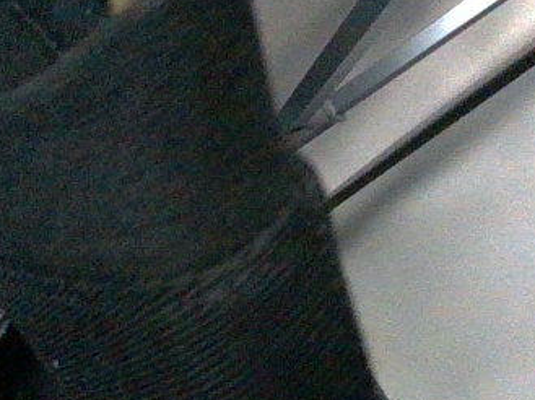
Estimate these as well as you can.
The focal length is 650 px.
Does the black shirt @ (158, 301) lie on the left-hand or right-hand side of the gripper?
Left for the black shirt @ (158, 301).
